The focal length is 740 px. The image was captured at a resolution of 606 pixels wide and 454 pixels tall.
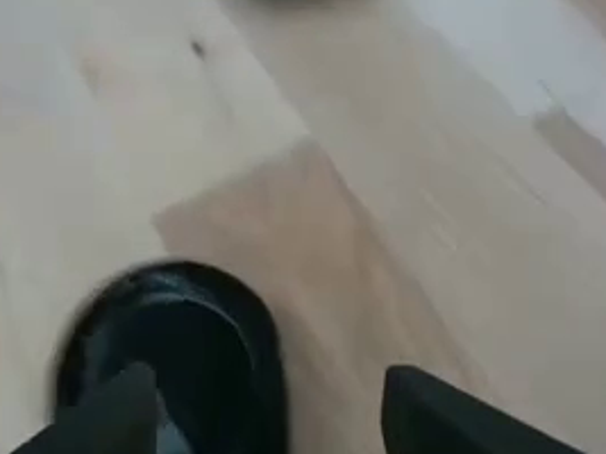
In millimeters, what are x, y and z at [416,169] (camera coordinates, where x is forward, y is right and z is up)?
(183, 26, 14)

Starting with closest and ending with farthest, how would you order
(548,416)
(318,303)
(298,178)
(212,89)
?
(548,416) → (318,303) → (298,178) → (212,89)

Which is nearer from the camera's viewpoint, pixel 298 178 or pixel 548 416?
pixel 548 416

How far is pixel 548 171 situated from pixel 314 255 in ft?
0.18

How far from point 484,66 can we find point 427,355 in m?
0.08

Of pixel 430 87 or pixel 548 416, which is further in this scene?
pixel 430 87

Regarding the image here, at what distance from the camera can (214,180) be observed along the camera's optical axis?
0.628 feet

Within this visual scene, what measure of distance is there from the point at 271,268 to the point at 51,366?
58 mm

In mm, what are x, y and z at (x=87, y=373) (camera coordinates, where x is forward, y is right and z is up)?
(159, -49, -33)

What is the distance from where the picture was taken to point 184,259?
177 millimetres

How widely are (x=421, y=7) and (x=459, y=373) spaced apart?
108 mm

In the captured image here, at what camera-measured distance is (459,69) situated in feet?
0.65

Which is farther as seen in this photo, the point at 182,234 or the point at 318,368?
the point at 182,234

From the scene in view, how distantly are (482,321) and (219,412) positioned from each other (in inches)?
2.28

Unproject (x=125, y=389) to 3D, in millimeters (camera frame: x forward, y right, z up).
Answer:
(93, -23, -21)

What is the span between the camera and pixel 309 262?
0.567ft

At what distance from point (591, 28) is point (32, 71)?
0.527ft

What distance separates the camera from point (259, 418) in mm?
146

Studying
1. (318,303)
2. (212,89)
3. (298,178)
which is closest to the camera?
(318,303)

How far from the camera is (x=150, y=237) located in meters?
0.18

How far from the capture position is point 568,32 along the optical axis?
19.9 cm

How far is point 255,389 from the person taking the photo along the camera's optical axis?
0.489 ft

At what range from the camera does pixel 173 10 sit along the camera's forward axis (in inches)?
9.15
